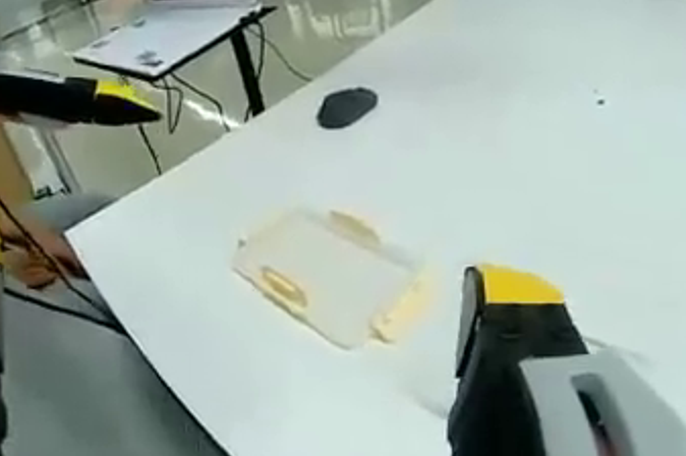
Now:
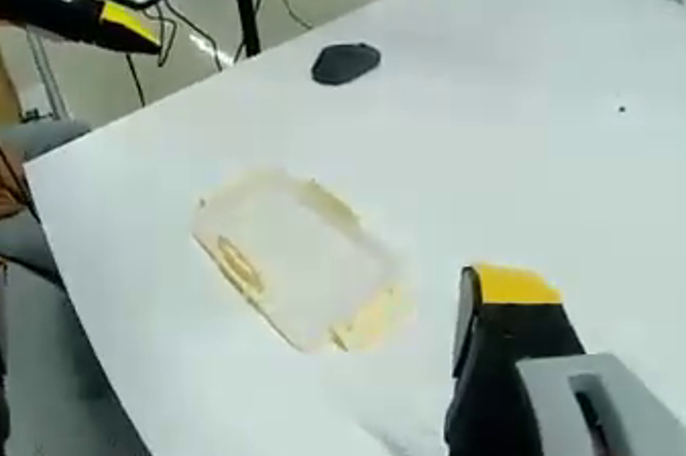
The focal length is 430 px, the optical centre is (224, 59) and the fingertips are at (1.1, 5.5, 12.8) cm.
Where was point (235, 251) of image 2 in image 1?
[278, 276]
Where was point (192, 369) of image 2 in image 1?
[254, 380]
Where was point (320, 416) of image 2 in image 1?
[373, 398]
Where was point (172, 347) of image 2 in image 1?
[233, 365]
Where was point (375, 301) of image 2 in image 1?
[404, 299]
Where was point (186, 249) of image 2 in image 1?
[230, 282]
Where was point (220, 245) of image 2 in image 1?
[264, 273]
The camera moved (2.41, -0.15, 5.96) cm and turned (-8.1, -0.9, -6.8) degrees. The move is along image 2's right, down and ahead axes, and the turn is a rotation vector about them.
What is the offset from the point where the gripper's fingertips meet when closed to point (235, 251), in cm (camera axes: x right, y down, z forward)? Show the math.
Match in image 1: (278, 276)
Lens distortion: too large to triangulate
Depth ≈ 30.3 cm
Right of the camera ≈ 0.8 cm
Down from the camera ≈ 14.5 cm
From the fingertips = (right, down, depth) − fingertips = (0.8, 14.5, 30.3) − (1.1, 5.5, 12.8) = (-0.3, 9.0, 17.5) cm
Between the fingers? no
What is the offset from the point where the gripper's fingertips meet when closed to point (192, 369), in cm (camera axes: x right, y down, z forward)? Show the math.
Match in image 1: (254, 380)
Lens distortion: too large to triangulate
Depth ≈ 24.3 cm
Right of the camera ≈ -2.2 cm
Down from the camera ≈ 21.7 cm
From the fingertips = (right, down, depth) − fingertips = (-2.2, 21.7, 24.3) − (1.1, 5.5, 12.8) = (-3.3, 16.2, 11.5) cm
Between the fingers? no
